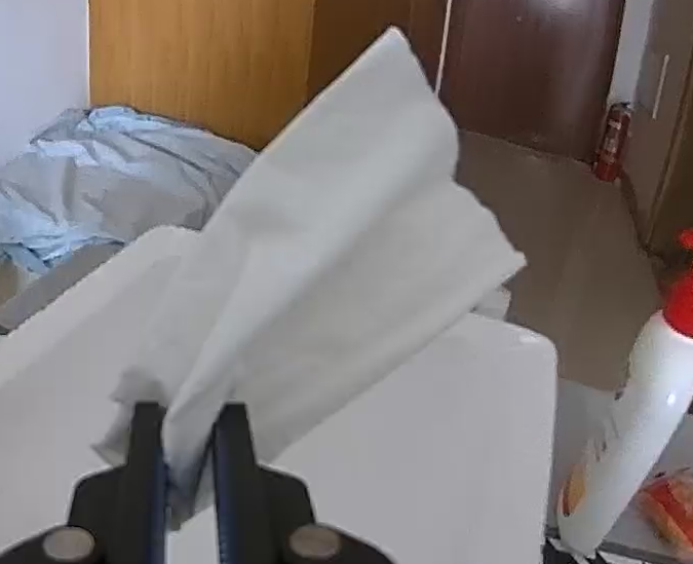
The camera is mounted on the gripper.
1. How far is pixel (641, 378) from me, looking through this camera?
30.2 centimeters
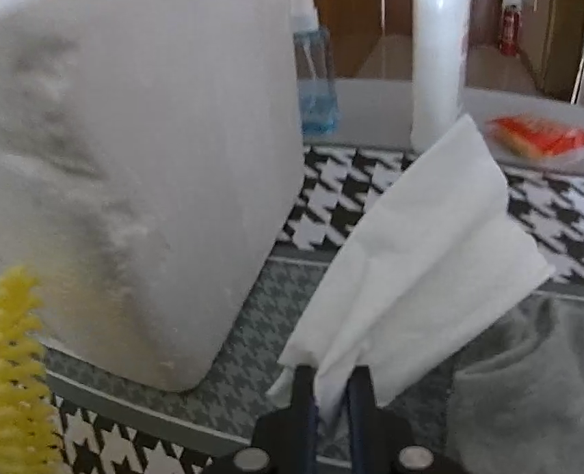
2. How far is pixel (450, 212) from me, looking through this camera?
13.3 centimeters
